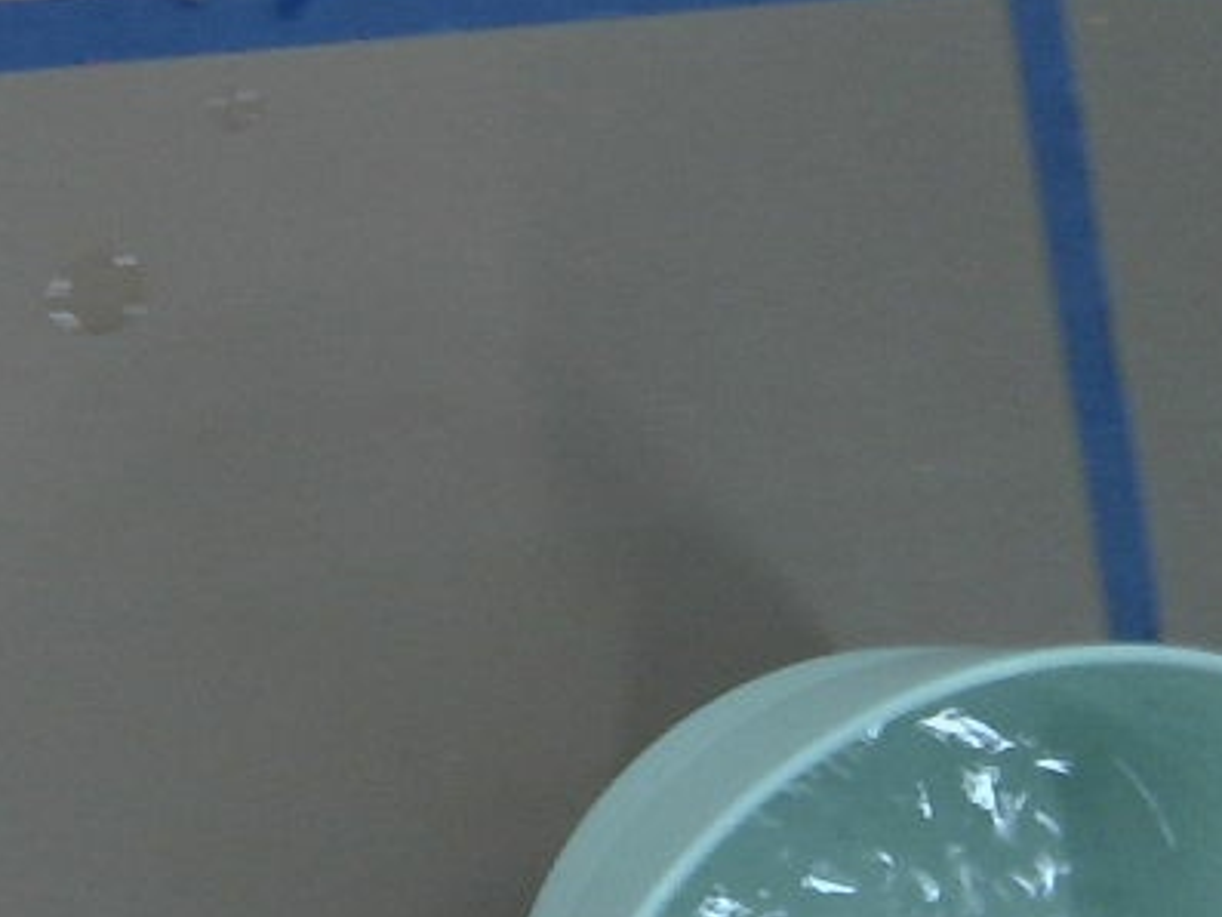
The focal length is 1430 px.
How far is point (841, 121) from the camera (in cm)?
22.6
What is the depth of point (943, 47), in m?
0.229
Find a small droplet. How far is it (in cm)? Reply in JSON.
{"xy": [93, 293], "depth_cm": 20.6}
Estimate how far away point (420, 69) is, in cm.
21.4
